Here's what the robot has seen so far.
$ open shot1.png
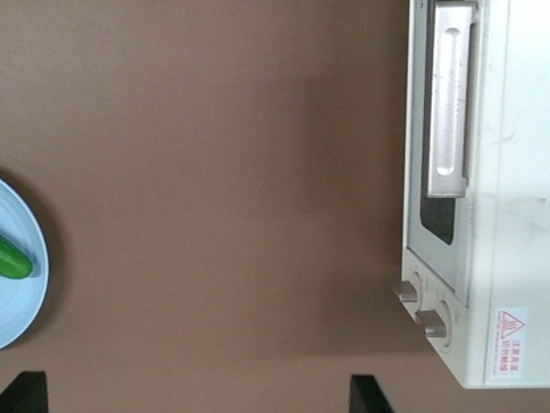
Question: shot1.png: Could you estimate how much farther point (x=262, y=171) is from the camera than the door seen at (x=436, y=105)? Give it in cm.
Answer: 18.8cm

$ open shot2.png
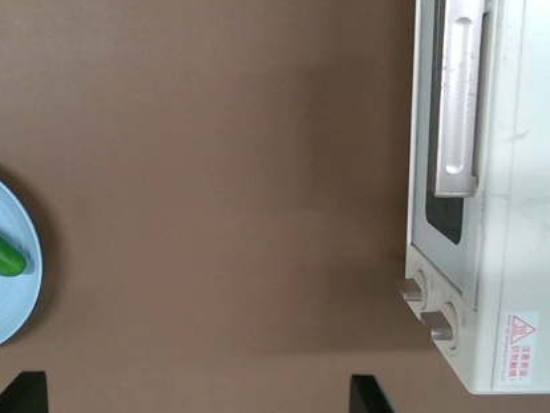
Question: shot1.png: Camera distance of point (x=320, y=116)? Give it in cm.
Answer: 54.0cm

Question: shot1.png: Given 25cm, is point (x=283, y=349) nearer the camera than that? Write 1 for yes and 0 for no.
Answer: 0

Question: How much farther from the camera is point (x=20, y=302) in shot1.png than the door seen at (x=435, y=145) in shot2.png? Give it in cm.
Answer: 19.0cm

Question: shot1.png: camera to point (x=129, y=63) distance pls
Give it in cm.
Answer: 51.5cm

